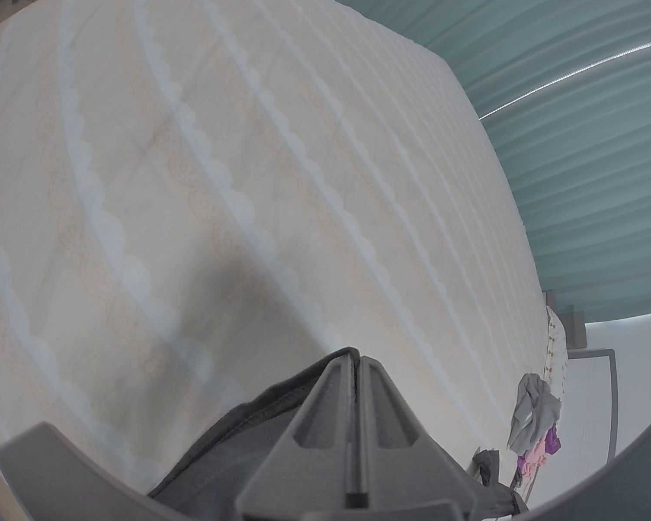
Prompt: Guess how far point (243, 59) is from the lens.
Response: 0.165 meters

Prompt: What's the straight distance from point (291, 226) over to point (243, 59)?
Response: 0.177 meters

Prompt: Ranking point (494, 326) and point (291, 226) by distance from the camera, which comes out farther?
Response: Point (494, 326)

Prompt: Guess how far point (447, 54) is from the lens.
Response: 0.868 meters

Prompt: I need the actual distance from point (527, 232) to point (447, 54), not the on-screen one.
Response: 1.252 meters

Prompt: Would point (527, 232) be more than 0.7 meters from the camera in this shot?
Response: Yes

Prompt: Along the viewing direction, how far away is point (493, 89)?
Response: 0.827 meters

